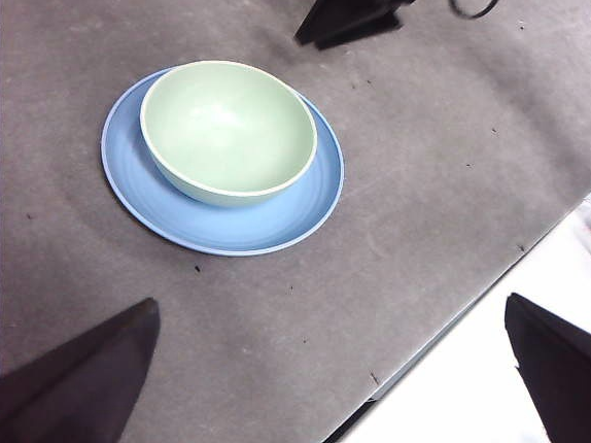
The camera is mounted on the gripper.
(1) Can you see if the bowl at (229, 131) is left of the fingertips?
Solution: yep
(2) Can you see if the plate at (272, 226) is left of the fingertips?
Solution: yep
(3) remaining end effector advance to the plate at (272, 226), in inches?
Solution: about 10.0 in
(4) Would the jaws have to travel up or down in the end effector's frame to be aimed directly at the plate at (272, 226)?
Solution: down
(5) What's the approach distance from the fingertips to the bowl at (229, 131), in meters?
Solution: about 0.323 m
